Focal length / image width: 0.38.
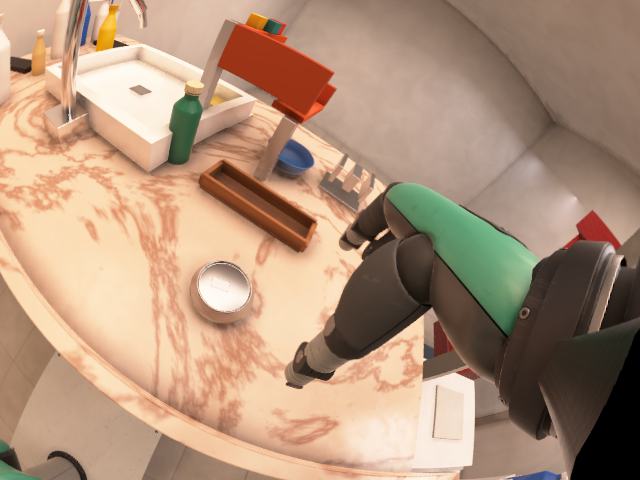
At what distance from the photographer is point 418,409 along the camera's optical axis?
36.1 cm

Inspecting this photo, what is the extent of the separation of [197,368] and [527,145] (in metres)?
4.192

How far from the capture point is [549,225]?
177.4cm

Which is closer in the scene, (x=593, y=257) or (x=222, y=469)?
(x=593, y=257)

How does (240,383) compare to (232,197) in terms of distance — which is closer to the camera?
(240,383)

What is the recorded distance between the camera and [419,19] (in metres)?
1.963

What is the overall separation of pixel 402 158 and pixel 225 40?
3.362 m

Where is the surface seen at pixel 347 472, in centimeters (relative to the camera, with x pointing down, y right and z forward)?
(23.0, 2.7, 16.3)

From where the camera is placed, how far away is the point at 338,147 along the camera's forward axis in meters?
3.182

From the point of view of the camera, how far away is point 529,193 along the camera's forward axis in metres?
2.223

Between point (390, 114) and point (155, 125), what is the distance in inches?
125.71

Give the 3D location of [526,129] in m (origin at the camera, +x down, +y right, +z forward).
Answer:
(-1.578, 2.950, 2.348)

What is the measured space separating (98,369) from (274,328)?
0.796 feet

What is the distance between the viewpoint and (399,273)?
0.308 feet

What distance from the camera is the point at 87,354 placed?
0.375 feet

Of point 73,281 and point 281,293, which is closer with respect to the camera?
point 73,281

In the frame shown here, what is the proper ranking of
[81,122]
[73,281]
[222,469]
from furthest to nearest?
[222,469] → [81,122] → [73,281]

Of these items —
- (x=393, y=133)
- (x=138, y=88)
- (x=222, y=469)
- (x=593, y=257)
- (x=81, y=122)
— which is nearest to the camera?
(x=593, y=257)

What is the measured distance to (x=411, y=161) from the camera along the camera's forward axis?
3.264 m

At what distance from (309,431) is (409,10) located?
144.97 inches

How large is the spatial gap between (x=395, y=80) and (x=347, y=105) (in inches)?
29.70

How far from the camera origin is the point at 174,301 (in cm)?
27.3

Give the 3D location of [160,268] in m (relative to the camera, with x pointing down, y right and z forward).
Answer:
(0.039, -0.219, 0.285)
